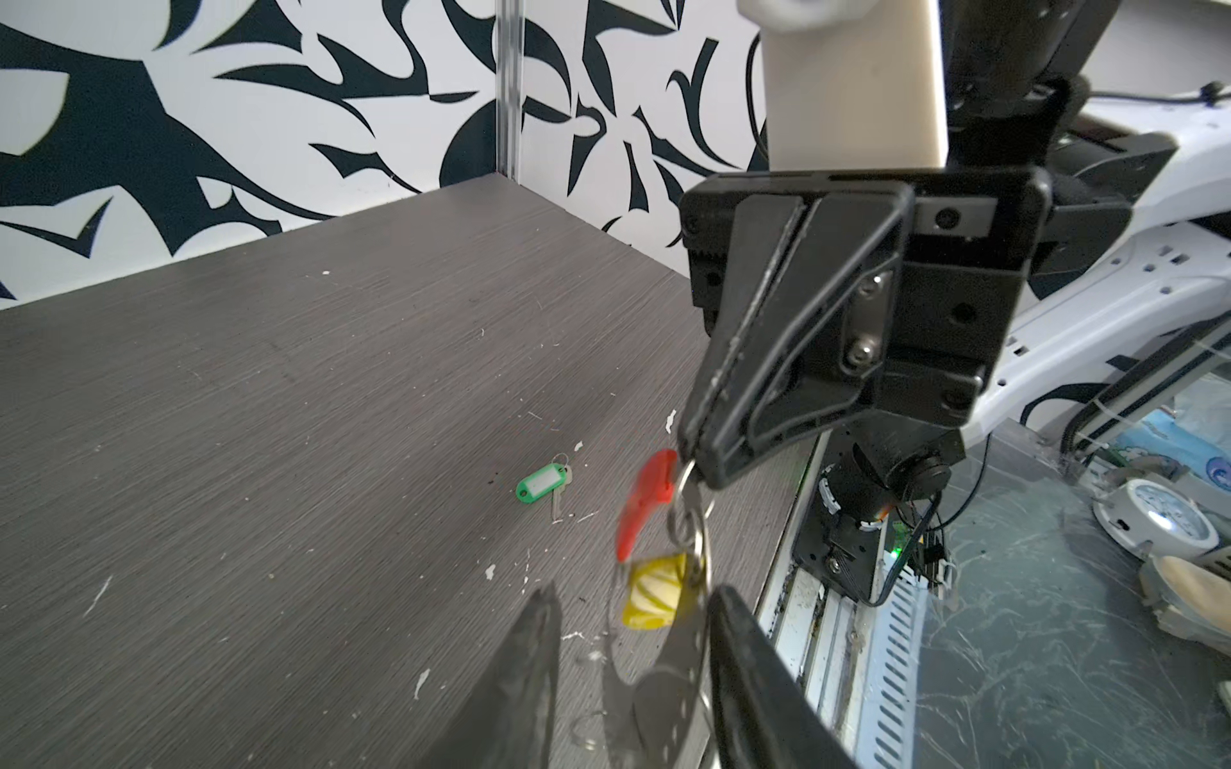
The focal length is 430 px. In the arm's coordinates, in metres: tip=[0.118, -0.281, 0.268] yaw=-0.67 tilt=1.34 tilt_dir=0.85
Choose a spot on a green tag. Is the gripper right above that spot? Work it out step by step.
Green tag: pixel (545, 479)
Where the gripper would land: below the image
Offset right in the image ≈ -0.028 m
Offset up in the image ≈ 0.204 m
Image right, in the arm's axes = (cos(yaw), sin(yaw)) = (cos(-0.67), sin(-0.67)) = (0.784, -0.621)
Image up, in the arm's axes = (-sin(yaw), cos(yaw)) = (0.621, 0.784)
Move = offset right × image right + offset up × image up = -0.028 × (0.784, -0.621) + 0.204 × (0.621, 0.784) = (0.105, 0.177) m
Goal = tip + move = (0.118, -0.281) + (0.105, 0.177) = (0.223, -0.104) m
Distance to move = √(0.105² + 0.177²) = 0.206 m
Lined up (within 0.02 m)? 0.206 ≥ 0.02, so no
